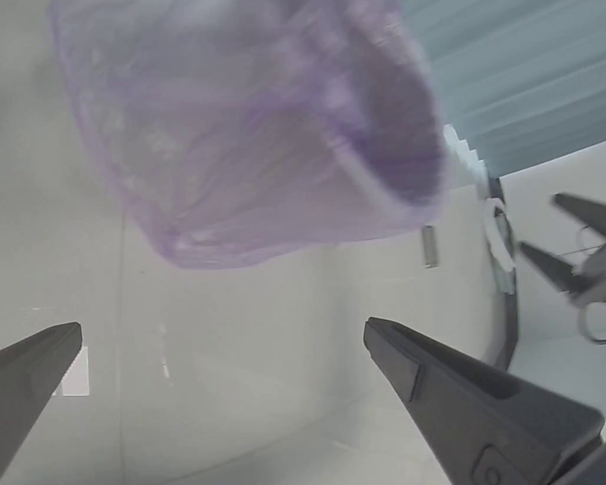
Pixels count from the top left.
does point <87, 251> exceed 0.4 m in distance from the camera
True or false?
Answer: False
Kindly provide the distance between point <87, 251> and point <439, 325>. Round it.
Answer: 0.87 m
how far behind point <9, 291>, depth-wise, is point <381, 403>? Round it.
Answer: 0.40 m
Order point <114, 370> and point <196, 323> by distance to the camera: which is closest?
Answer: Point <114, 370>
